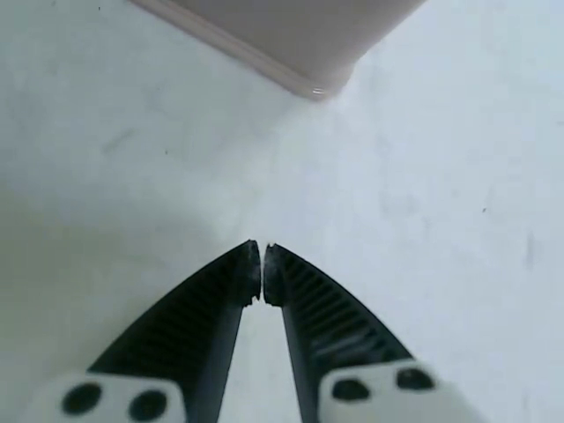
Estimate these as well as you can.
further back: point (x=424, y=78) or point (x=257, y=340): point (x=424, y=78)
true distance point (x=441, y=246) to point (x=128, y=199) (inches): 5.5
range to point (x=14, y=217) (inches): 5.4
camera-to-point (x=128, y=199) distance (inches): 5.9
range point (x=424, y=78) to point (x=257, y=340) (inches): 6.0
